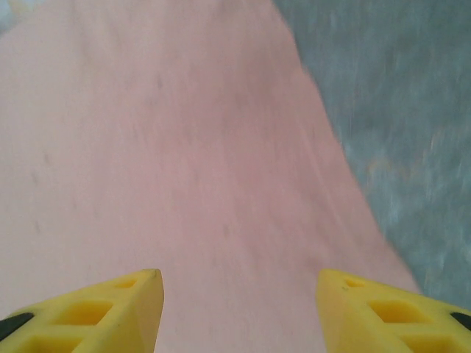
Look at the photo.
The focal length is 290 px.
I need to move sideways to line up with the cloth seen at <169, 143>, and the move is 6 centimeters left.
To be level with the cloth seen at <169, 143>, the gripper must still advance 16 centimeters.
